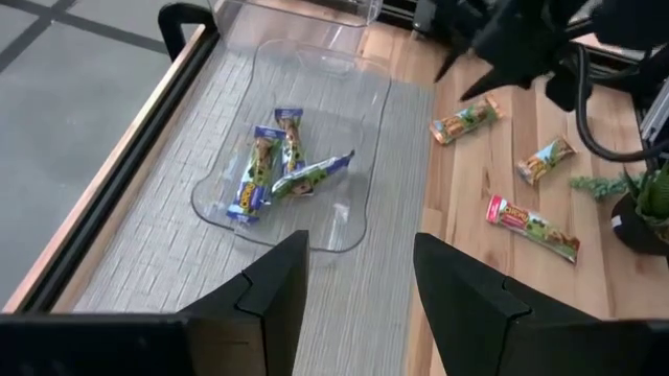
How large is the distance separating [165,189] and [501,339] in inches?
17.35

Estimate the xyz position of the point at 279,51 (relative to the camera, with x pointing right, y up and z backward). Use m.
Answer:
(-0.095, 0.231, -0.559)

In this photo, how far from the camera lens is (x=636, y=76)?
0.62 m

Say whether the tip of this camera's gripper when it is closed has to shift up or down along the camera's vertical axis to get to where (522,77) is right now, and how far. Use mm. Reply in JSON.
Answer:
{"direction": "up", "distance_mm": 128}

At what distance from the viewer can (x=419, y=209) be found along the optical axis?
18.28 inches

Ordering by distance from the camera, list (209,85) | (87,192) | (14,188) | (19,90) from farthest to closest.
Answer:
(19,90) > (14,188) > (209,85) > (87,192)

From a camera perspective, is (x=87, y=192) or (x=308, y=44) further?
(x=308, y=44)

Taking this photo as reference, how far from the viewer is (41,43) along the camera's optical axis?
1544 mm

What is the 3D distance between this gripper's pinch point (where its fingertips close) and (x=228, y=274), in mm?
323

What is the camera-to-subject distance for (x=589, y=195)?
1.687ft

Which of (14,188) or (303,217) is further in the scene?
(14,188)

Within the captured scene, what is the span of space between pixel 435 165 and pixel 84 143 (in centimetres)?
144.8

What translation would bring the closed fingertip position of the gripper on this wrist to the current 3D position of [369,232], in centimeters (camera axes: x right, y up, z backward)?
(3.2, -3.4, -32.9)

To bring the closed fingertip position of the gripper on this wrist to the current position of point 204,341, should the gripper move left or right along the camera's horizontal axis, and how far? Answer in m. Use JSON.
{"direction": "left", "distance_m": 0.025}

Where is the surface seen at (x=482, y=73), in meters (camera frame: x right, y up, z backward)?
(0.262, 0.212, -0.607)

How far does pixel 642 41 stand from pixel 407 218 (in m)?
0.29

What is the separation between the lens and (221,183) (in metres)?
0.44

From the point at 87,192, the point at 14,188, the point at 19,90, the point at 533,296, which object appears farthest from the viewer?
the point at 19,90

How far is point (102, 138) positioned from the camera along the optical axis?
1.37 m

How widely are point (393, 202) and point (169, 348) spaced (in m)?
0.44

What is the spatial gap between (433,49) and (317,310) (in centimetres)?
50.1

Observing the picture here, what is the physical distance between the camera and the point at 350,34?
48.8 centimetres

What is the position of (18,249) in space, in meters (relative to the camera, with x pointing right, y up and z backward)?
(-1.093, -0.198, -1.149)

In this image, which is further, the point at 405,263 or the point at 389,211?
the point at 389,211

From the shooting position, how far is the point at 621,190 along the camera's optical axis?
1.602 feet

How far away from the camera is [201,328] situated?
0.121 ft

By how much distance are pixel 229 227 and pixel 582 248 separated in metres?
0.48
